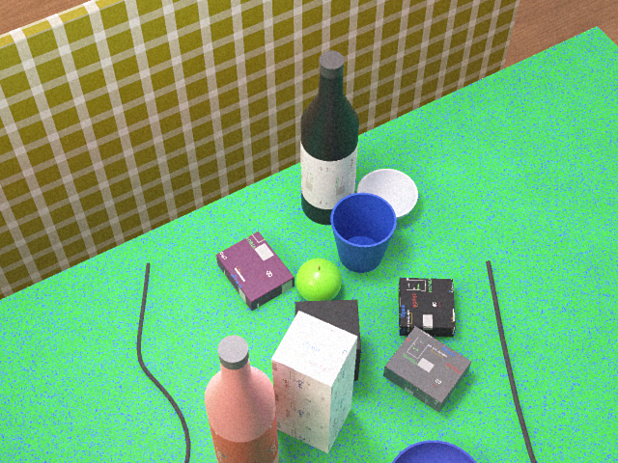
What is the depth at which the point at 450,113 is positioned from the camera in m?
1.543

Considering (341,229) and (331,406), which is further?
(341,229)

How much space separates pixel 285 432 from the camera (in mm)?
1253

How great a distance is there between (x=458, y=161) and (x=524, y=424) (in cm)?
42.3

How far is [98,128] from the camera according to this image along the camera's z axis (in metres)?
1.504

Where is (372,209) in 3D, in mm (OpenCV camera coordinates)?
(87, -30, 1370)

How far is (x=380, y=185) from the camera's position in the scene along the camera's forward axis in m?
1.454

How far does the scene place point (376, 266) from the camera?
138.4 centimetres

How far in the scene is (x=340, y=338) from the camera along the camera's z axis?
1.106 meters

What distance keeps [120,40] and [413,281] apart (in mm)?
526

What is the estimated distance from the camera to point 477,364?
1309mm

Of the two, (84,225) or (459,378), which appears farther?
(84,225)

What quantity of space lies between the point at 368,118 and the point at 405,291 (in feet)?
1.986

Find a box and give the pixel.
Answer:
[427,368]

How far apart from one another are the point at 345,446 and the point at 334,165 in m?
0.361

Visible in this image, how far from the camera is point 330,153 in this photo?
4.232ft

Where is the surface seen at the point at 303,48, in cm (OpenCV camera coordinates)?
(-0.9, -29.6, 161.4)

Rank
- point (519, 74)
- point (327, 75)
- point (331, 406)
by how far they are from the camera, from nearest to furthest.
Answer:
point (331, 406)
point (327, 75)
point (519, 74)
